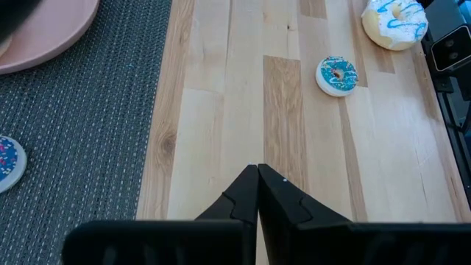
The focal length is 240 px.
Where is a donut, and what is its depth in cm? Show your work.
Pixel: (394, 21)
Edge pixels: (363, 25), (427, 25)
Apparent size = 427 - 363 = 64 px
Physical size ≈ 7.8 cm
Distance from the camera = focal length · physical size / apparent size = 240 · 7.8 / 64 = 29.2 cm
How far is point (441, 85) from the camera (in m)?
0.309
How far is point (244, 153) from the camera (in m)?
0.239
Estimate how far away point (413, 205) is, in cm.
24.9
